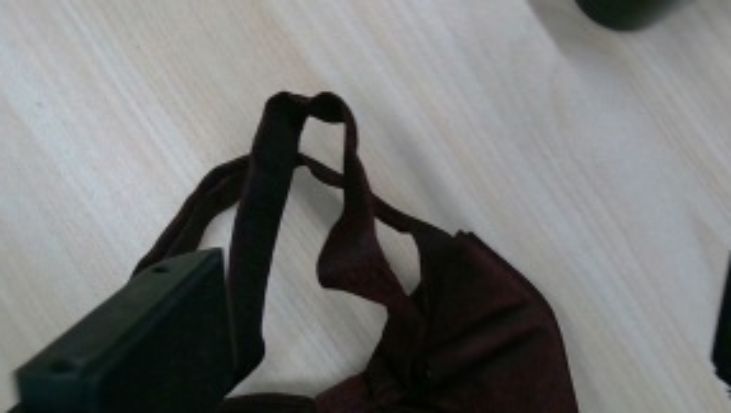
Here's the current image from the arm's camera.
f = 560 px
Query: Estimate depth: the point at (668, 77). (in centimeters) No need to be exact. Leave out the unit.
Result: 17
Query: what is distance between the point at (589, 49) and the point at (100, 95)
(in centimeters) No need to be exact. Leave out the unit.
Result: 15
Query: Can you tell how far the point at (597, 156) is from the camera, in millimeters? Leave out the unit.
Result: 169
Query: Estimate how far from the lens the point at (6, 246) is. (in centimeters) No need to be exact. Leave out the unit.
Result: 18
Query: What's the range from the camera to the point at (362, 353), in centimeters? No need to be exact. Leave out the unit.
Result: 17
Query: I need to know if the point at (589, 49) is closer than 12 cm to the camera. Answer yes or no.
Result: No
